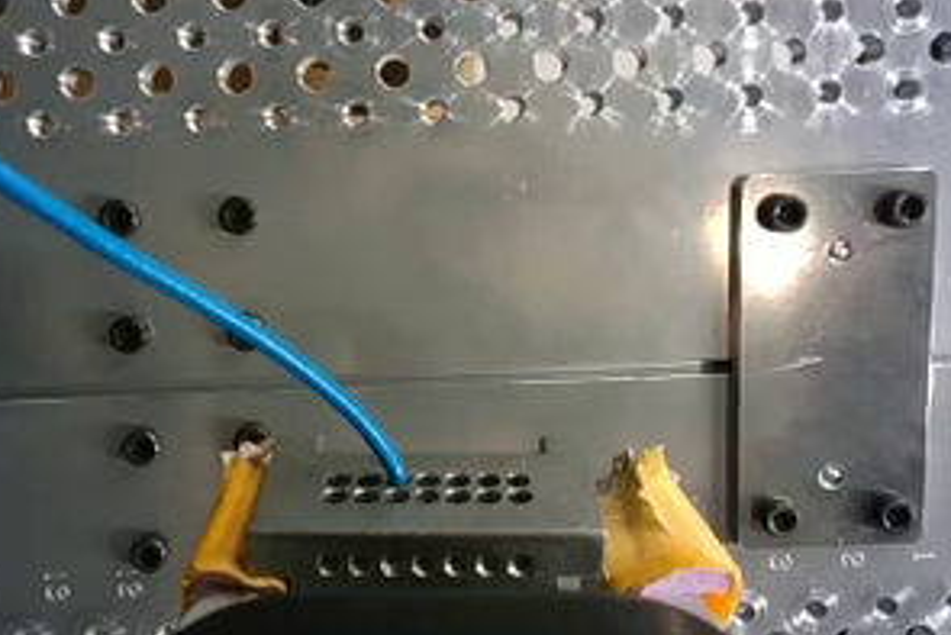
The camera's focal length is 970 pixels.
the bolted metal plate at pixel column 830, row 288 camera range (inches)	9.9
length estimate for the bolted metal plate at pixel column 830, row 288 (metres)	0.098
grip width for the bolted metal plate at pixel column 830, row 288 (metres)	0.049
